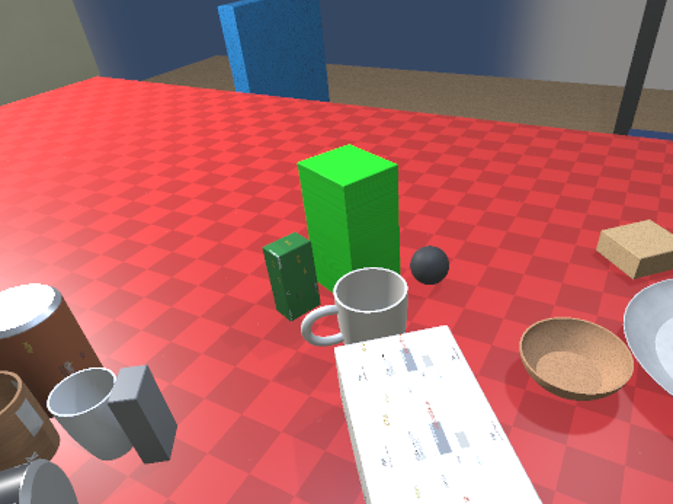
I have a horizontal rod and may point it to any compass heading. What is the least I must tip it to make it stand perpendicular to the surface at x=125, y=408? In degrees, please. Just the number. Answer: 1
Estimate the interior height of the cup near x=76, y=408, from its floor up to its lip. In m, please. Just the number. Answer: 0.067
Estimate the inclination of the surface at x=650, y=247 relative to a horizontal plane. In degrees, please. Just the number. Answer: 1
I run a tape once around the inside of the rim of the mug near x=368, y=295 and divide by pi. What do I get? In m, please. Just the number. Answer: 0.069
